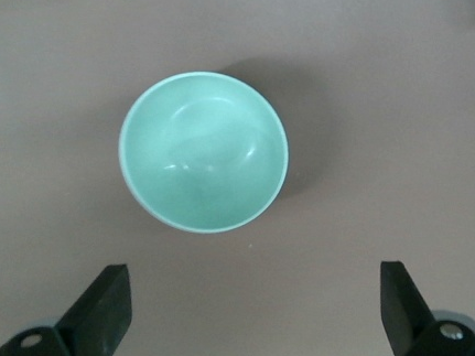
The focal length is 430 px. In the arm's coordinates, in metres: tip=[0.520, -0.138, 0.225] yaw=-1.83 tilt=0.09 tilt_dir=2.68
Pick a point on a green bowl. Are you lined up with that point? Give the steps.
Green bowl: at (204, 146)
Going straight down, the gripper lands at: (272, 138)
Error right in the picture ≈ -0.062 m
Error up in the picture ≈ -0.012 m
Picture right, in the arm's axes = (cos(yaw), sin(yaw)) = (cos(-1.83), sin(-1.83)) = (-0.256, -0.967)
Picture up, in the arm's axes = (-sin(yaw), cos(yaw)) = (0.967, -0.256)
Move = error right * picture right + error up * picture up = -0.062 * (-0.256, -0.967) + (-0.012) * (0.967, -0.256) = (0.004, 0.063) m
New position = tip + move = (0.520, -0.138) + (0.004, 0.063) = (0.524, -0.075) m
Length of the move = sqrt(0.004^2 + 0.063^2) = 0.063 m
Lined up (within 0.02 m)? 0.063 >= 0.02, so no
